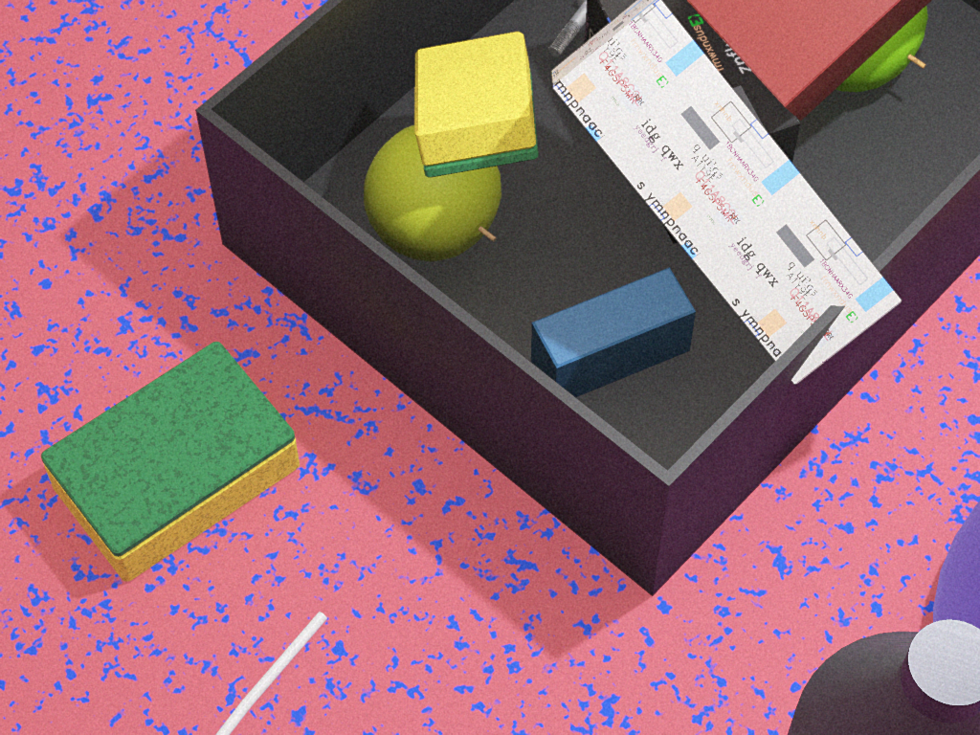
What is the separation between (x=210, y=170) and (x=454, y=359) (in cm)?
16.8

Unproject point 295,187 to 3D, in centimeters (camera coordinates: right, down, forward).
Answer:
(-9.2, -8.5, 104.8)

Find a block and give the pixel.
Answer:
(614, 334)

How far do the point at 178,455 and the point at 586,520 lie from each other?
200 mm

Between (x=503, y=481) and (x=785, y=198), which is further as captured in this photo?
(x=503, y=481)

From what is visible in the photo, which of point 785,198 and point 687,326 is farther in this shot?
point 687,326

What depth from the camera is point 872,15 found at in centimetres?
107.1

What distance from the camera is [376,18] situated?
1.141 meters

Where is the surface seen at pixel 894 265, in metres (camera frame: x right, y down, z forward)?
(0.190, -0.048, 1.038)

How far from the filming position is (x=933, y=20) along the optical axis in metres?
1.243

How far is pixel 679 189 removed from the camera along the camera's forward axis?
39.58 inches

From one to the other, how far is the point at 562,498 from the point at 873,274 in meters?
0.185

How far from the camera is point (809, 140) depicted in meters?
1.203

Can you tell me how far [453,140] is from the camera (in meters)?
1.071

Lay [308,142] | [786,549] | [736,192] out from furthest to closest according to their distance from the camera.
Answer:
[308,142], [786,549], [736,192]

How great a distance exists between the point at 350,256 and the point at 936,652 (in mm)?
418

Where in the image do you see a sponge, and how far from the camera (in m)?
[475,105], 1.079 m

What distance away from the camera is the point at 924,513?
1095 millimetres

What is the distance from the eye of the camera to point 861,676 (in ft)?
2.526
